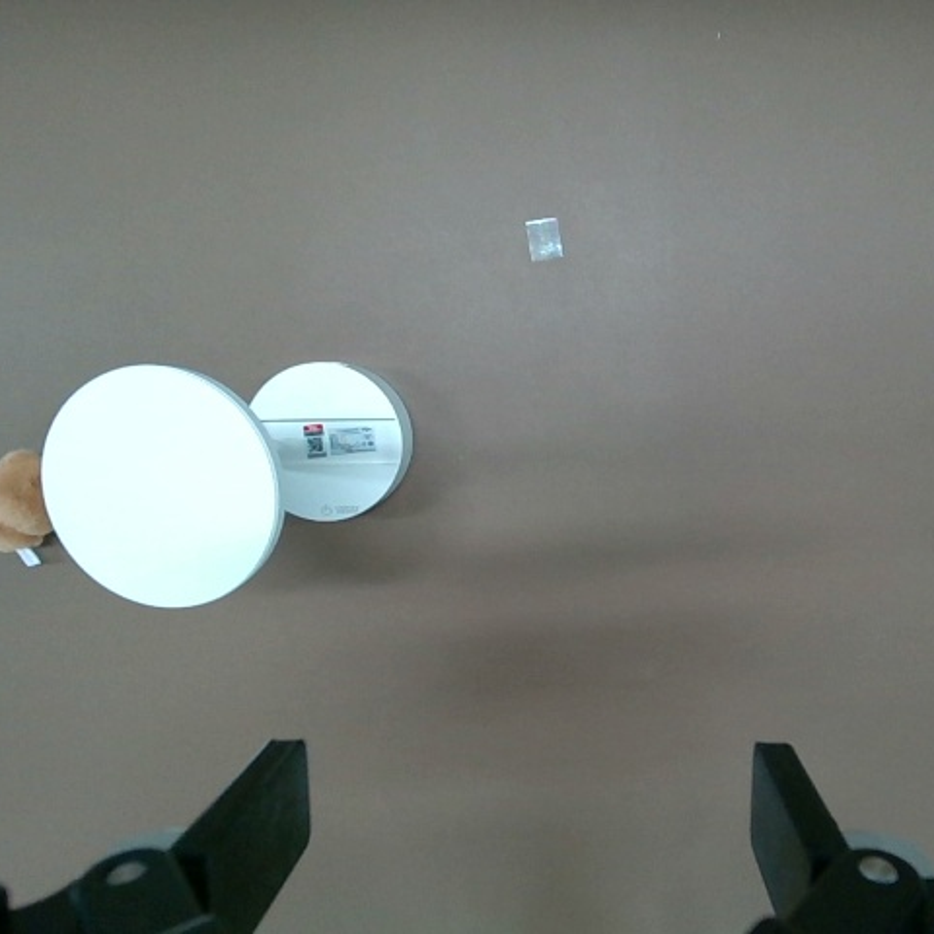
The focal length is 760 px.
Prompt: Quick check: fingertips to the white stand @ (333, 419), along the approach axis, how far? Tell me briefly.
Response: Looking down the gripper's axis, the fingertips are behind the white stand @ (333, 419) by 39.9 cm.

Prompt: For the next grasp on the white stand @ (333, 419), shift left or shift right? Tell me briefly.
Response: Relative to the gripper, the white stand @ (333, 419) is on the left.

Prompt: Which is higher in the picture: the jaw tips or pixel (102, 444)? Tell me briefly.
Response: In the picture, pixel (102, 444) appears higher than the jaw tips.

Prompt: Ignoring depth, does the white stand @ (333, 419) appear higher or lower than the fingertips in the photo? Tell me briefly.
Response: In the photo, the white stand @ (333, 419) appears higher than the fingertips.

